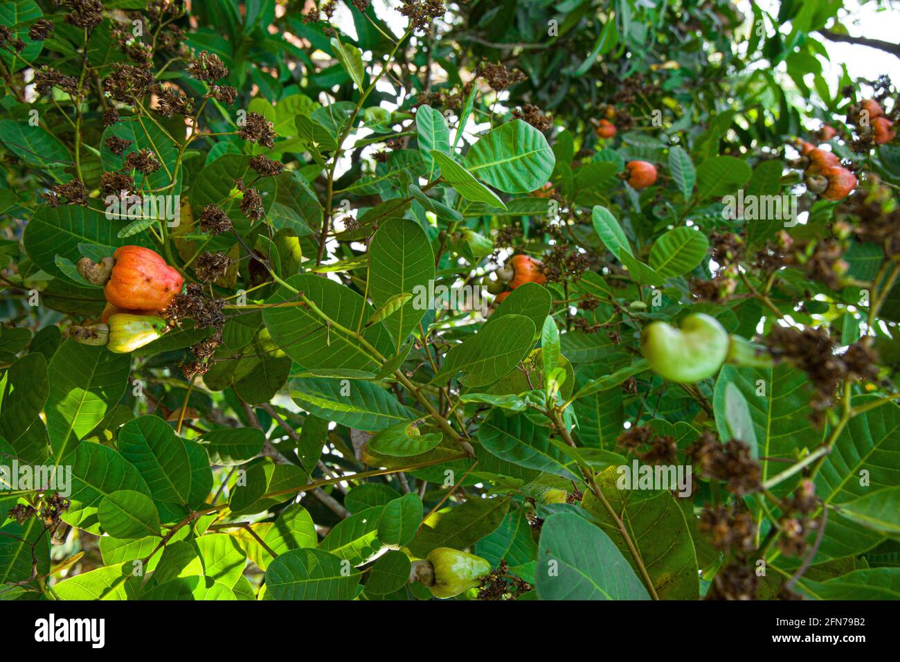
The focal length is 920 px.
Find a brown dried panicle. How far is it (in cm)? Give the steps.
Position in the image: (821, 361)
Edges: (768, 335), (873, 379)
Apparent span = √((873 − 768)² + (379 − 335)²) = 114 px
Actual span ≈ 5.5 cm
Distance from the camera = focal length × actual span / apparent span = 920 × 5.5 / 114 = 44.4 cm
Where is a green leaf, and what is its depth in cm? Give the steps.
Position in the image: (650, 533)
Edges: (602, 473), (698, 596)
Apparent span = √((698 − 602)² + (596 − 473)²) = 156 px
Actual span ≈ 10.5 cm
Distance from the camera = focal length × actual span / apparent span = 920 × 10.5 / 156 = 61.9 cm
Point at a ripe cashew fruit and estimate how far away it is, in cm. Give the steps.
Position in the image: (134, 278)
Edges: (77, 266), (180, 289)
Apparent span = √((180 − 77)² + (289 − 266)²) = 106 px
Actual span ≈ 7.8 cm
Distance from the camera = focal length × actual span / apparent span = 920 × 7.8 / 106 = 67.7 cm
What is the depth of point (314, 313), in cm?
65.3
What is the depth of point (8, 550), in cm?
69.5
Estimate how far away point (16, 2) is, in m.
0.859
